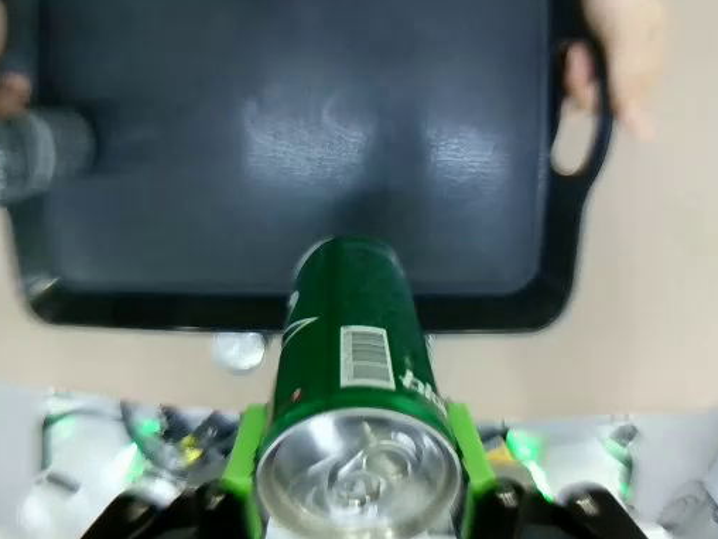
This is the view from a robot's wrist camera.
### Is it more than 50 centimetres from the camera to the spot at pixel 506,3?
No.

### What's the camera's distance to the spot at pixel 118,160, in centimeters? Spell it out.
Thirty-three centimetres.

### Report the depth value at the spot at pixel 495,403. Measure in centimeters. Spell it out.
Sixty centimetres.

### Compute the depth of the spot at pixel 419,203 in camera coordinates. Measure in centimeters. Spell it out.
Thirty-three centimetres.

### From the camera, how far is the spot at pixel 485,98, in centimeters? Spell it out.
Thirty centimetres.

